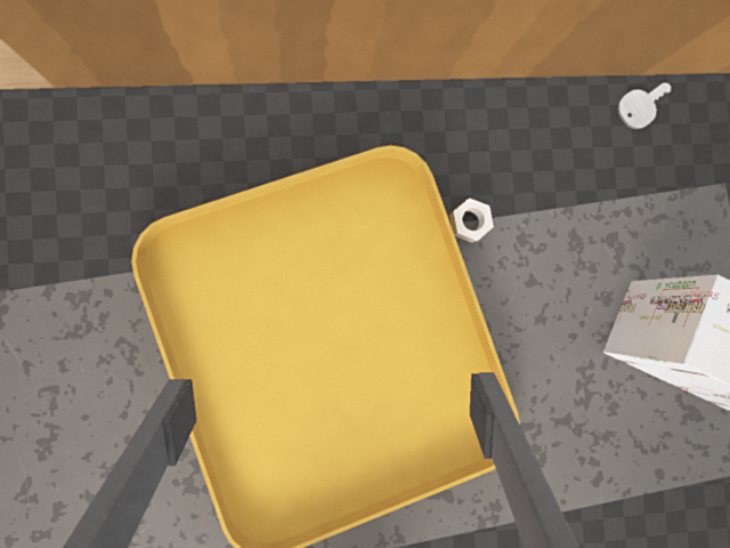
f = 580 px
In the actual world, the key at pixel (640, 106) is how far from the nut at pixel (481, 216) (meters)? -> That's roughly 0.151 meters.
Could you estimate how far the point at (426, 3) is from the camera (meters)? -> It's about 0.963 meters away.
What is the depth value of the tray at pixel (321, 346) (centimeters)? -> Around 40.0 centimeters.
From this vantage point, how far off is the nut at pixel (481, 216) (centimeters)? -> Around 41.2 centimeters.
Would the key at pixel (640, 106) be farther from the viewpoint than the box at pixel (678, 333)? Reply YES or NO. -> YES
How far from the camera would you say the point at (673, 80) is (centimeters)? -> Depth: 44.3 centimeters.
